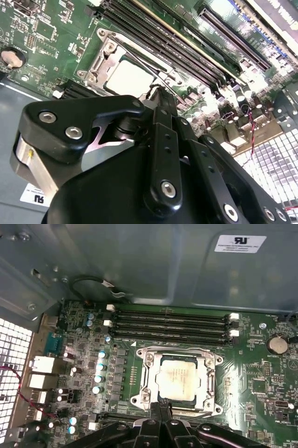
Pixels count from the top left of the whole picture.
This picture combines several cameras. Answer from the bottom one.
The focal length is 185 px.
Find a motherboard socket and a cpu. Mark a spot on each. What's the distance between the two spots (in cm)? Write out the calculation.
Motherboard socket: at (147, 388), depth: about 21.3 cm
Cpu: at (176, 379), depth: about 21.0 cm
Gap in the image plane: about 3.4 cm
Depth gap = 21.3 - 21.0 = 0.3 cm
Total distance = sqrt(gap in the image plane^2 + depth gap^2) = sqrt(3.4^2 + 0.3^2) = 3.4 cm
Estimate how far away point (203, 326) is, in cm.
22.7
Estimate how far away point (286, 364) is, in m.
0.214
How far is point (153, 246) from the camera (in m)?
0.144
